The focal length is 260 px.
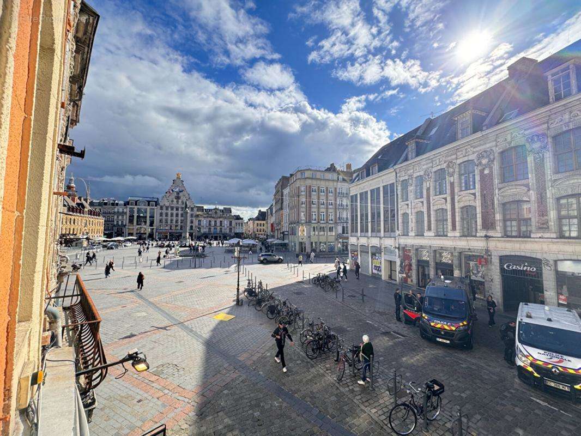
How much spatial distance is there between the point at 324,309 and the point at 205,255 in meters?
32.9

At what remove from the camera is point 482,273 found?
16.8 metres

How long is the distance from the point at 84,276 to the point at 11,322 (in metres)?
30.3

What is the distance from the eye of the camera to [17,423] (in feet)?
6.90

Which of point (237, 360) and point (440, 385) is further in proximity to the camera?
point (237, 360)

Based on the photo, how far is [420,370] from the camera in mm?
8953

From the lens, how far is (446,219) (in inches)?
770

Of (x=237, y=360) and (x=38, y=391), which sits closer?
(x=38, y=391)

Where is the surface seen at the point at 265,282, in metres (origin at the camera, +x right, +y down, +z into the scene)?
(-2.29, 5.95, 23.53)

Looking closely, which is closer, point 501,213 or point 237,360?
point 237,360

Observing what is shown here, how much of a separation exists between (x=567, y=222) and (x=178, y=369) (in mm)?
19245

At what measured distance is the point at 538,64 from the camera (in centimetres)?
1738

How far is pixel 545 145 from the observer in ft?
45.5

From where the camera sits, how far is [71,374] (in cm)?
454

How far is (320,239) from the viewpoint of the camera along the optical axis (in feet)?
182

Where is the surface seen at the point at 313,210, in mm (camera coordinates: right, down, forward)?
(5048, -1722, 55656)

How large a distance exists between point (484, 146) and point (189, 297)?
73.2 feet

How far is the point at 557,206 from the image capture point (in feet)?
44.1

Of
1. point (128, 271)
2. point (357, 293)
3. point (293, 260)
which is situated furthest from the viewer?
point (293, 260)

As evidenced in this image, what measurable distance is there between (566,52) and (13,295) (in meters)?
25.4

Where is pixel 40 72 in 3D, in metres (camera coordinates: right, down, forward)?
(-2.59, -1.50, 2.64)

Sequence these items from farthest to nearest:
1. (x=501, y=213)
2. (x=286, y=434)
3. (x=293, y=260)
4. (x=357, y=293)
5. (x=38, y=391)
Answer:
1. (x=293, y=260)
2. (x=357, y=293)
3. (x=501, y=213)
4. (x=286, y=434)
5. (x=38, y=391)

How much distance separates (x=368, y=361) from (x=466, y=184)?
15.8 m
